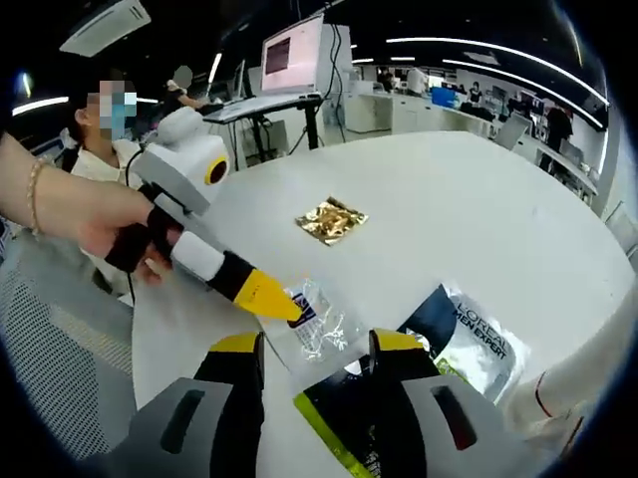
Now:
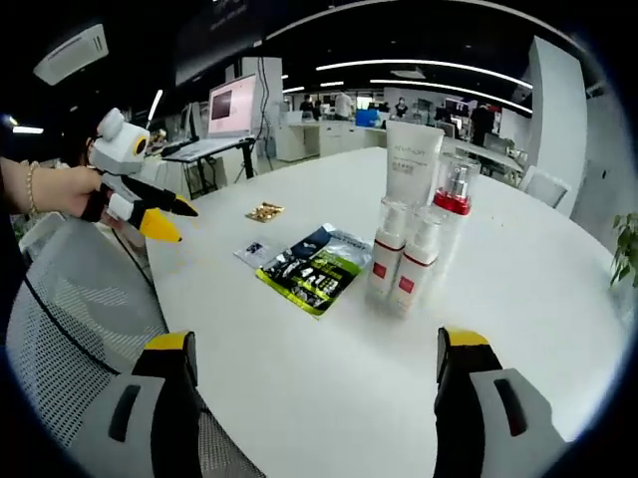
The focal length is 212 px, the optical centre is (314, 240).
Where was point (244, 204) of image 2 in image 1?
[300, 195]
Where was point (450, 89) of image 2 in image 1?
[524, 81]
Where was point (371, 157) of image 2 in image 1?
[468, 145]
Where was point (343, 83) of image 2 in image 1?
[414, 59]
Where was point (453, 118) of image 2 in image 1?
[531, 114]
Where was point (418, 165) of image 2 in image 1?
out of view
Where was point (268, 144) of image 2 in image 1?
[338, 112]
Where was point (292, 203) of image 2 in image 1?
[379, 207]
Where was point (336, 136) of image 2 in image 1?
[411, 112]
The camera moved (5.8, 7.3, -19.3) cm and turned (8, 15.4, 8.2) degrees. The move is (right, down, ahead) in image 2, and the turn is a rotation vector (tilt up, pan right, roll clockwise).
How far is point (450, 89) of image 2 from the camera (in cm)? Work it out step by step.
In image 1: (524, 81)
Lens distortion: too large to triangulate
Depth by eye ≈ 344.6 cm
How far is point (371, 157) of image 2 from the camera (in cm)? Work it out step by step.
In image 1: (468, 145)
Lens distortion: too large to triangulate
Depth by eye ≈ 85.9 cm
